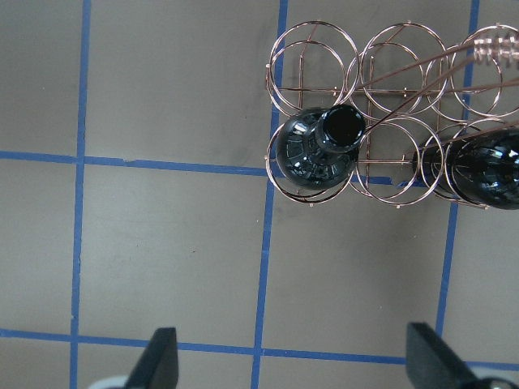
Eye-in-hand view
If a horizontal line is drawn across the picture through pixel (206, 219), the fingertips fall below it.
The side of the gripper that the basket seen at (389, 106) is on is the right.
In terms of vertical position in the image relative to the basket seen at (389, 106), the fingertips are further down.
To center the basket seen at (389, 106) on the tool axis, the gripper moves 0.149 meters to the right and 0.140 meters up.
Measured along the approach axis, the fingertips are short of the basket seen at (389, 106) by 0.328 meters.
